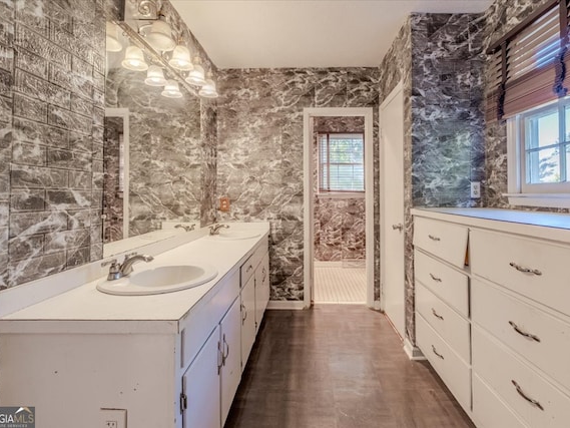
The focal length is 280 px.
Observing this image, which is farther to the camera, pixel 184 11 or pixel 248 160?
pixel 248 160

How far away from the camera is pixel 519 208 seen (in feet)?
5.54

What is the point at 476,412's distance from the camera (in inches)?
50.6

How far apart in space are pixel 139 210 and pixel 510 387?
1927mm

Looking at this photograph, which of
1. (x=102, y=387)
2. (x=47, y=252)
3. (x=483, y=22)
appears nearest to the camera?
(x=102, y=387)

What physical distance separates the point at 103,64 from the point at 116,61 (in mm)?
134

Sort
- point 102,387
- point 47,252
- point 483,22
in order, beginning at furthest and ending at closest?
point 483,22, point 47,252, point 102,387

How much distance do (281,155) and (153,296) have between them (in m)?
2.16

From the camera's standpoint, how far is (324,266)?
4.66 m

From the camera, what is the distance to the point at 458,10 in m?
1.97

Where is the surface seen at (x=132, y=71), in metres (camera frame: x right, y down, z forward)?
(-0.83, -0.78, 1.54)

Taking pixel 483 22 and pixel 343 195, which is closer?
pixel 483 22

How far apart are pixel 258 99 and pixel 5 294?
8.37 feet

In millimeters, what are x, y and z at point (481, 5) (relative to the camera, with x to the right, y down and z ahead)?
(1367, -1449, 1911)

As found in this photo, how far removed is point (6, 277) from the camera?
2.95 feet

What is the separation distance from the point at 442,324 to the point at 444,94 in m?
1.57

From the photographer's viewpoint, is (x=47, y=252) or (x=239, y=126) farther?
(x=239, y=126)

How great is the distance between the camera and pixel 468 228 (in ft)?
4.35

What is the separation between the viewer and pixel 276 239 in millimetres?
2940

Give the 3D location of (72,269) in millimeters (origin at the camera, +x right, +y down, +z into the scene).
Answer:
(-837, 218, 1124)

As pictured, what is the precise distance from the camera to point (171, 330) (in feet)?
2.61

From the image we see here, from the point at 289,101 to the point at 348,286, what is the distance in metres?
2.38

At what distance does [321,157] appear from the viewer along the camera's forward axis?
15.5 ft
